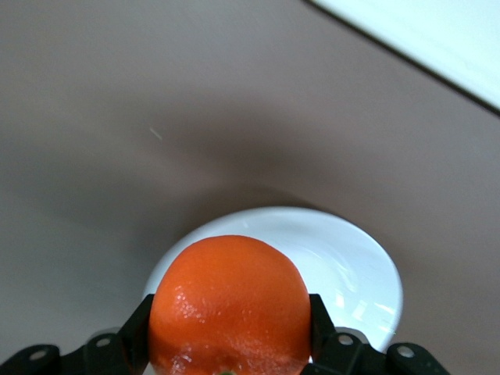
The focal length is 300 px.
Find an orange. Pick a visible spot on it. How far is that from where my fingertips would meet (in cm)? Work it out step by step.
Where the fingertips would meet: at (233, 305), depth ≈ 16.4 cm
Orange: at (231, 308), depth ≈ 11.3 cm
Ahead = object depth - fingertip depth = 11.3 - 16.4 = -5.1 cm
Right of the fingertips ≈ 0.2 cm
Down from the fingertips ≈ -1.8 cm
Distance = √(ahead² + right² + down²) = √((-5.1)² + 0.2² + (-1.8)²) = 5.4 cm
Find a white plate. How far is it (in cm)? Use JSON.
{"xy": [342, 265], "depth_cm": 27.1}
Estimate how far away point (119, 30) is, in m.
0.196
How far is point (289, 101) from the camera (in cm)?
22.3
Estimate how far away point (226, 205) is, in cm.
25.3
